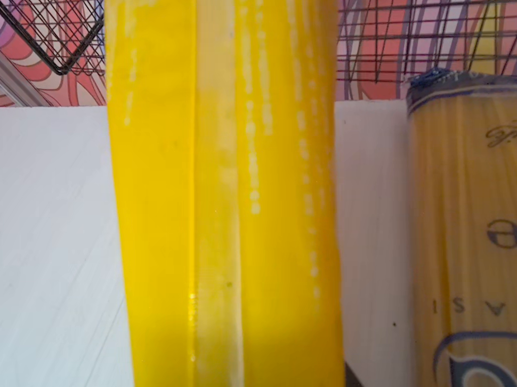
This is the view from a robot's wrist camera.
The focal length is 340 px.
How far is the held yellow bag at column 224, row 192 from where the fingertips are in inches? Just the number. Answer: 2.3
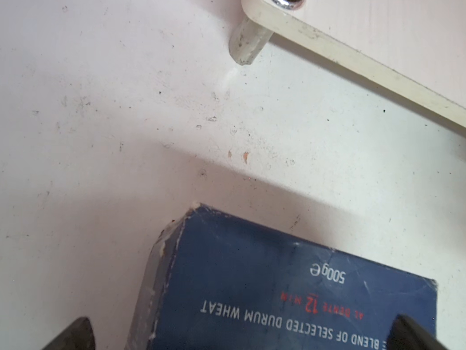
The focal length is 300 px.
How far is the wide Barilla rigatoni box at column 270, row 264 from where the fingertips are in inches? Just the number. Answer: 1.4
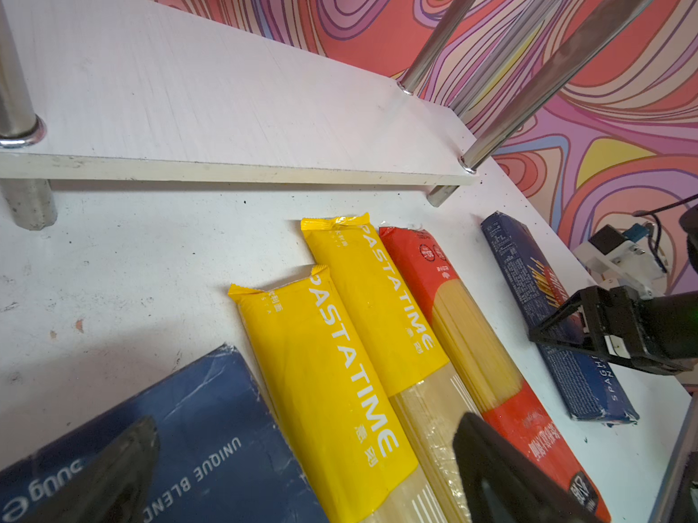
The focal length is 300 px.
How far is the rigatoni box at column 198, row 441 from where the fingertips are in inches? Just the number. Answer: 1.7
